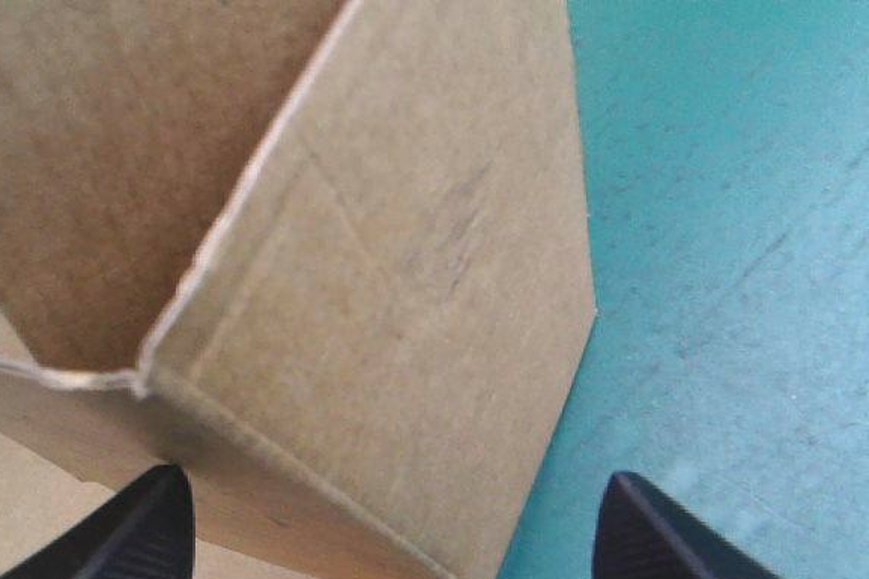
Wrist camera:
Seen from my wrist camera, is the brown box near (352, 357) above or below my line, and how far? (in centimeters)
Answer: up by 2.9
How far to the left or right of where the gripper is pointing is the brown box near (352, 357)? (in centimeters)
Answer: left by 0.7
